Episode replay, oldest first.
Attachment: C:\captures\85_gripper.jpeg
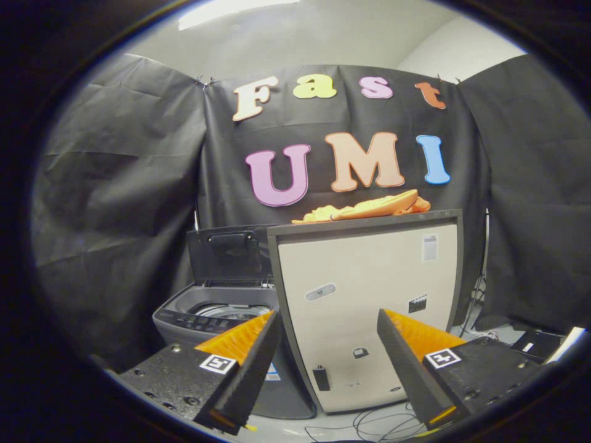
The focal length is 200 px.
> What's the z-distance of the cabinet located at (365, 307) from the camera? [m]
0.331 meters
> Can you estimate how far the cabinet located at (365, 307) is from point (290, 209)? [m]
0.628 meters
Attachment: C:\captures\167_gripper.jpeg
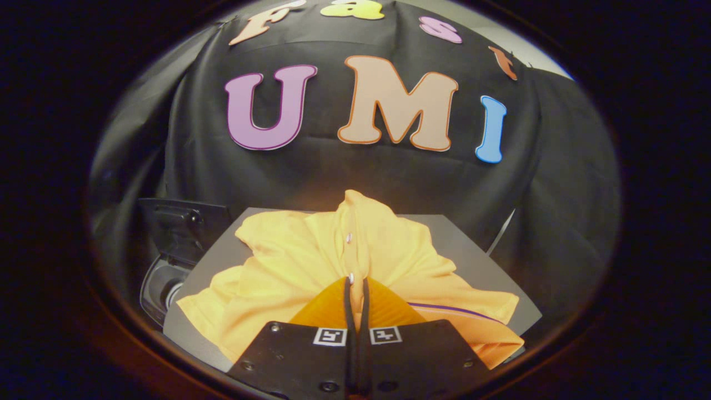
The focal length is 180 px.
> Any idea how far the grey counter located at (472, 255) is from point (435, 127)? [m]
0.400 meters
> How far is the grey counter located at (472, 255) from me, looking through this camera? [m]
0.216 meters
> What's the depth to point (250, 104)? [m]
0.369 meters
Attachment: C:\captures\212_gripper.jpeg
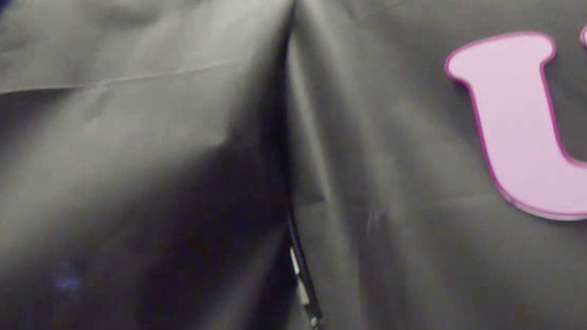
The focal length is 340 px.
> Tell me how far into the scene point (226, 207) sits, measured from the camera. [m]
0.406 meters
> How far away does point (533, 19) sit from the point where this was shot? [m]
0.349 meters
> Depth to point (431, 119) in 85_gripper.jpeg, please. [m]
0.736 meters
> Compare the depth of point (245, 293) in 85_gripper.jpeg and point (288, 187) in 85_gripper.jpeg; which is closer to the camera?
Point (245, 293) in 85_gripper.jpeg
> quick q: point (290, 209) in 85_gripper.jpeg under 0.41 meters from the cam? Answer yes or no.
No
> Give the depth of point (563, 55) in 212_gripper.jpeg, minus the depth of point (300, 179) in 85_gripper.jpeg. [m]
-0.531 meters
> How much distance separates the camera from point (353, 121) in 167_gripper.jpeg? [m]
0.409 meters
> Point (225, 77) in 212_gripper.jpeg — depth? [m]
0.443 meters
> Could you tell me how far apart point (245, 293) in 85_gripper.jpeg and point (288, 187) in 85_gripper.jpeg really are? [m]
0.528 meters
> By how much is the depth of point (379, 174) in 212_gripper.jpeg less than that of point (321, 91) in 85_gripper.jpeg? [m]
0.346 meters
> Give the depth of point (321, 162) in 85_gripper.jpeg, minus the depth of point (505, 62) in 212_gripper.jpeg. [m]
0.447 meters
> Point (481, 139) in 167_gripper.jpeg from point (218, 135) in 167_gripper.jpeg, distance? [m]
0.859 meters
